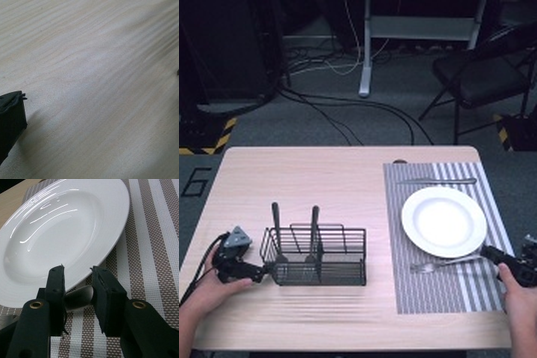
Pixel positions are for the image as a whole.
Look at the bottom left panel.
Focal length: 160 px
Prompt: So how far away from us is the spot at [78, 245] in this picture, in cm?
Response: 20.2 cm

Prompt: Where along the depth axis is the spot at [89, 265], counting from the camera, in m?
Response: 0.145 m

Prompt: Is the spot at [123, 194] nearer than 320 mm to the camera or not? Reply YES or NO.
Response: YES

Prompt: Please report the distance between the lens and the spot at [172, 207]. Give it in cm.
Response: 18.6 cm

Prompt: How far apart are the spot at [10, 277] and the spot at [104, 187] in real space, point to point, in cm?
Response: 16.2 cm

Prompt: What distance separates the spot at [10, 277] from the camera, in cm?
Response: 19.5 cm

